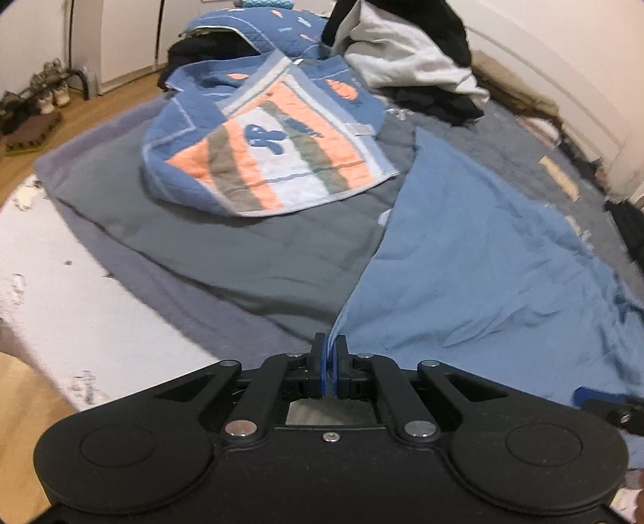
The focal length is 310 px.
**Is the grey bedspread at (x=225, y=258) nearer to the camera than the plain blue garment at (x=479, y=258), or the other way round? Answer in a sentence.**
Out of the plain blue garment at (x=479, y=258) and the grey bedspread at (x=225, y=258), closest to the camera is the grey bedspread.

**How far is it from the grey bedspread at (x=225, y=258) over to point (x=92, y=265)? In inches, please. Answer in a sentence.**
Going straight from the grey bedspread at (x=225, y=258) to point (x=92, y=265) covers 5.7 inches.

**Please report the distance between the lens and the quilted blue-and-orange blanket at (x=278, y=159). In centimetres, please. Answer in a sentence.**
From where the picture was taken, the quilted blue-and-orange blanket at (x=278, y=159) is about 33.7 centimetres away.

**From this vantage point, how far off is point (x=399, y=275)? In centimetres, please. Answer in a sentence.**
Point (x=399, y=275) sits 28.5 centimetres from the camera.

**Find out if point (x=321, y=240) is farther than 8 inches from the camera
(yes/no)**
Yes

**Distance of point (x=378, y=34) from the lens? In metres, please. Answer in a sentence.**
Looking through the camera, point (x=378, y=34) is about 0.573 metres away.

